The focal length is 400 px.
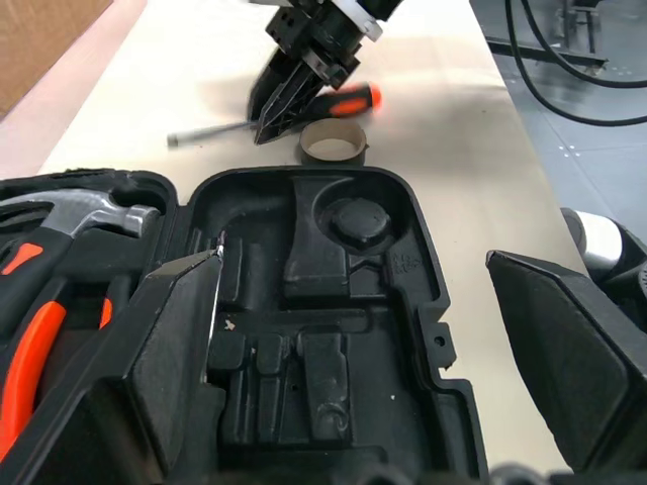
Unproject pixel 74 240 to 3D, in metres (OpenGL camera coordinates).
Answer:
(-0.141, 0.002, -0.223)

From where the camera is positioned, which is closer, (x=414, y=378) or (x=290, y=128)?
(x=414, y=378)

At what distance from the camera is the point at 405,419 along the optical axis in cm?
17.3

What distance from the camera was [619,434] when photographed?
0.200 feet

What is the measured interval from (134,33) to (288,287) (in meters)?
0.388

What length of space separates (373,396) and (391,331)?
0.034 meters

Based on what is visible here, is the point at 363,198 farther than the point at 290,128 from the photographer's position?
No

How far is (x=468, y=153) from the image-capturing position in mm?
297

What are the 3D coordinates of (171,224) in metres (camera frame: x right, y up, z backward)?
(-0.087, 0.011, -0.227)

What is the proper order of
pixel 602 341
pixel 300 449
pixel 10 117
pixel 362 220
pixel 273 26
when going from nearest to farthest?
pixel 602 341 < pixel 300 449 < pixel 362 220 < pixel 273 26 < pixel 10 117

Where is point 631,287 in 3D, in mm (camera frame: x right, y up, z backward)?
(200, -28, -258)

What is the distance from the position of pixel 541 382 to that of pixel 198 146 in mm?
289

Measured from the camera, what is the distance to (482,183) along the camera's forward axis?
27.7 centimetres

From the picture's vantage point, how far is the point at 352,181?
248 mm

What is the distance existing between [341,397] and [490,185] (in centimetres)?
18.4

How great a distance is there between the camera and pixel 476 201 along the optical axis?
0.267 meters

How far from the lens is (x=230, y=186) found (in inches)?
9.98

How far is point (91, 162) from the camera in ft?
0.992

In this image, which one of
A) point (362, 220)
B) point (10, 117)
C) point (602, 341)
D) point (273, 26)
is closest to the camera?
point (602, 341)

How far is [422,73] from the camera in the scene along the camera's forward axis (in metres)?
0.363

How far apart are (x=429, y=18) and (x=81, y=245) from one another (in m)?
0.410

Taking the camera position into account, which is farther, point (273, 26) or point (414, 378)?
point (273, 26)

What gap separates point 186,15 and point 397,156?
33.0 centimetres
